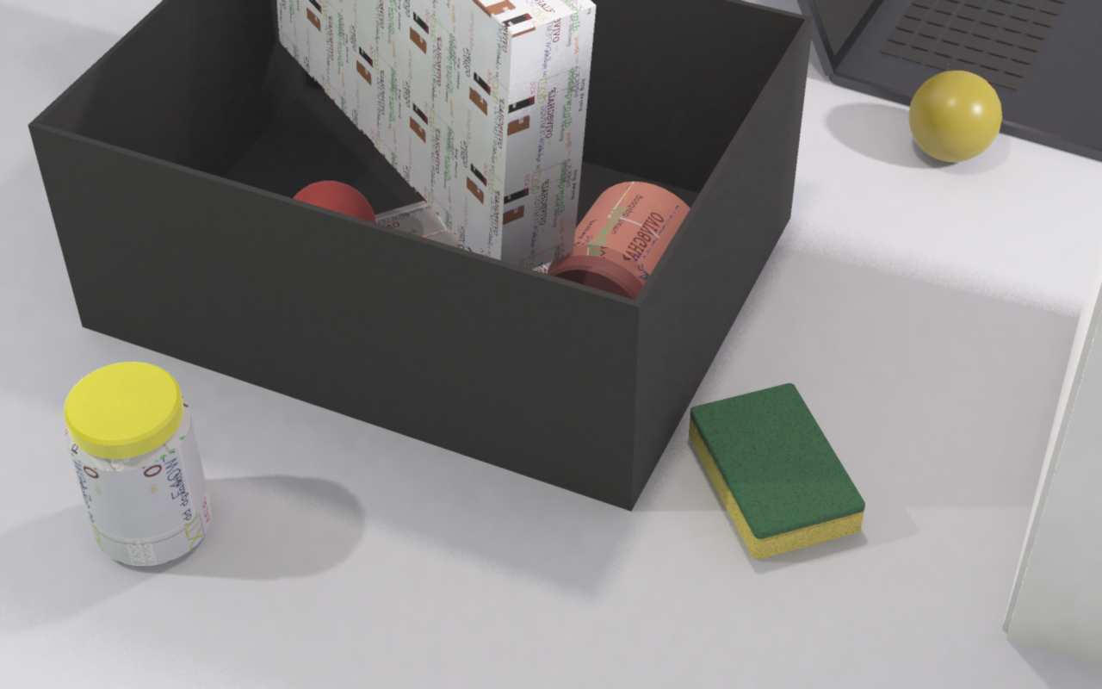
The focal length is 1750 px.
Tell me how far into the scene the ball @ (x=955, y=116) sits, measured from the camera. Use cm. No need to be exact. 125cm or so.
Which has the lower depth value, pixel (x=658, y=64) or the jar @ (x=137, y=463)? That's the jar @ (x=137, y=463).
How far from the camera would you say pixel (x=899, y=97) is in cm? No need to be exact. About 135cm.
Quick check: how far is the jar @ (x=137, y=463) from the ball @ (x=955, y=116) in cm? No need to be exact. Approximately 63cm.
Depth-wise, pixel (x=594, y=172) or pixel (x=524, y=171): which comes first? pixel (x=524, y=171)
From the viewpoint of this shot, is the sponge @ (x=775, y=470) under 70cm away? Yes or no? No.
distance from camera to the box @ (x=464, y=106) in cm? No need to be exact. Depth: 103cm.
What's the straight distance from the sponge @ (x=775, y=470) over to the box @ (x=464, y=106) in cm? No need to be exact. roughly 28cm
